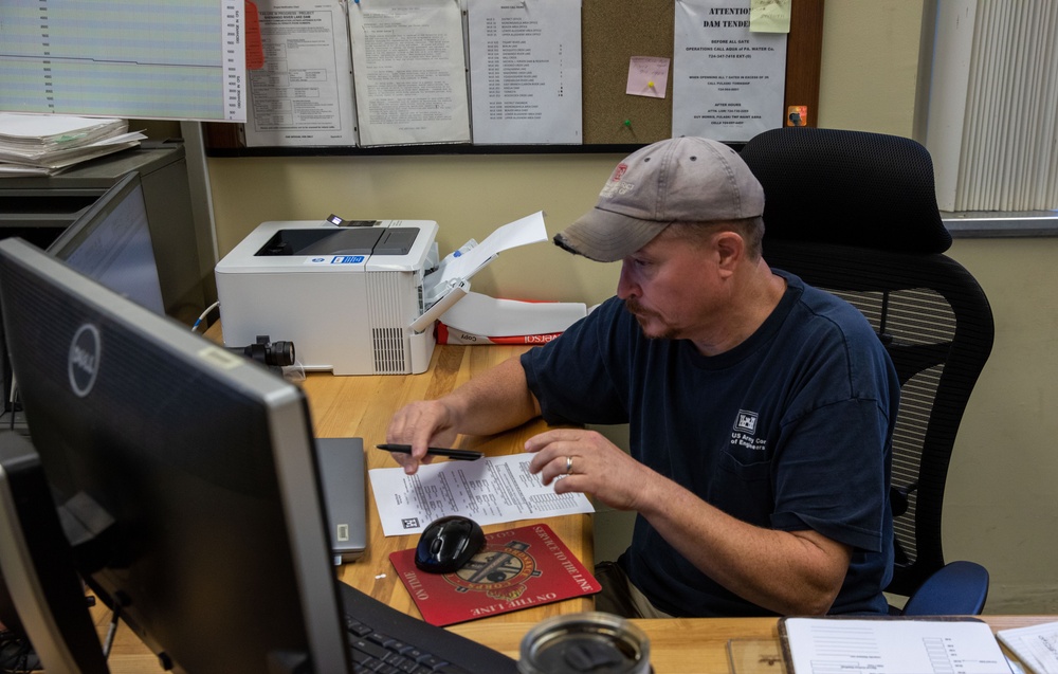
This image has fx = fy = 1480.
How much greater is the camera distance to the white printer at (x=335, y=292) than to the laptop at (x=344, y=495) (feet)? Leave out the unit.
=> 1.3
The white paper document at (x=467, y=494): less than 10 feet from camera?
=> yes
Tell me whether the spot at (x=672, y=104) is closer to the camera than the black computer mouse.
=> no
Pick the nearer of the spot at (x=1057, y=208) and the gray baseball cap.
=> gray baseball cap
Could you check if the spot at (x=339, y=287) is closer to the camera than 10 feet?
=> yes
